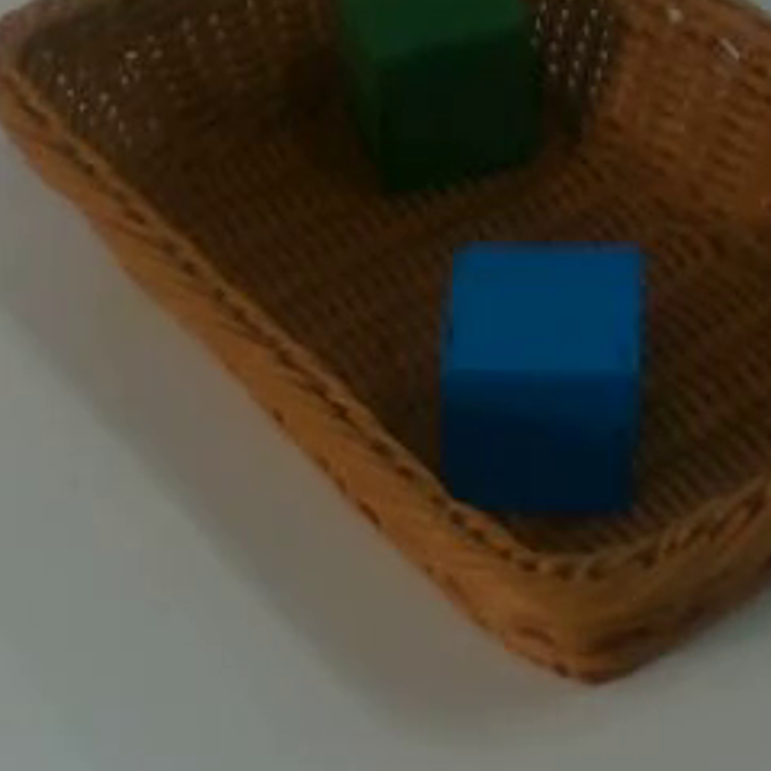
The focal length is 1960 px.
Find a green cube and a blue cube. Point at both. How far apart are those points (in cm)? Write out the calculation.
Green cube: at (438, 56), depth ≈ 57.3 cm
Blue cube: at (544, 351), depth ≈ 48.3 cm
Difference across the image ≈ 10.1 cm
Depth difference = 57.3 − 48.3 = 9.0 cm
Total distance = √(difference across the image² + depth difference²) = √(10.1² + 9.0²) = 13.5 cm
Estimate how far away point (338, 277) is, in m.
0.586
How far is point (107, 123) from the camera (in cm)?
61.0
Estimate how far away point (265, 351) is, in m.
0.488
